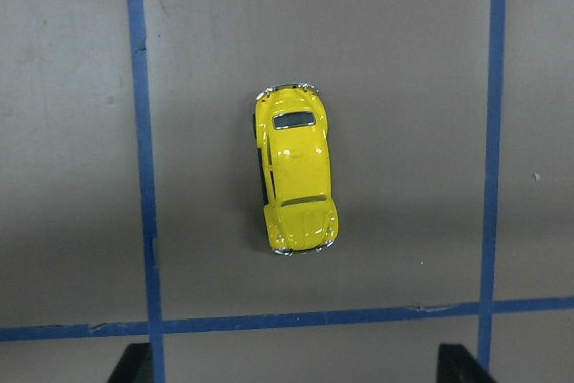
<question>Before the grasp: does the car located at (290,118) fit within a 0.8 inches grip aperture? Answer yes or no.</question>
<answer>No.</answer>
<question>longest dimension the car located at (290,118)
[inches] Round it.</question>
<answer>4 inches.</answer>
